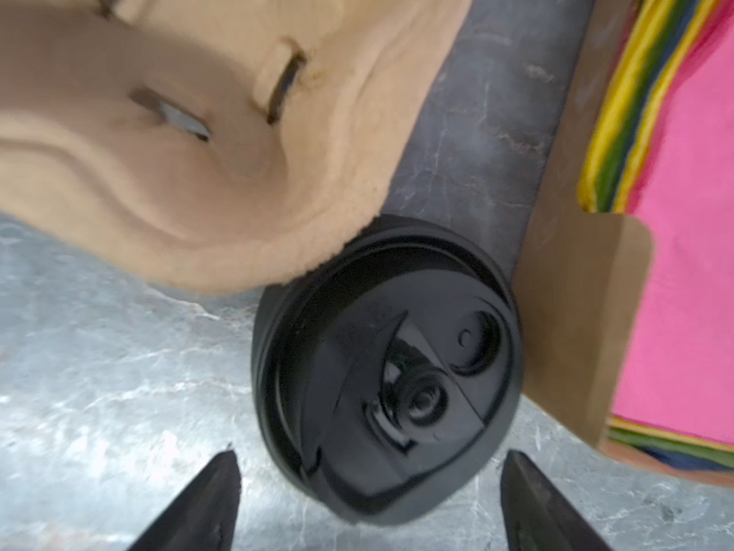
| depth at the black lid at 388,366 | 10.3 centimetres |
| pixel 123,376 distance to camera | 13.0 centimetres |
| real distance the black lid at 388,366 to pixel 123,376 | 9.1 centimetres |
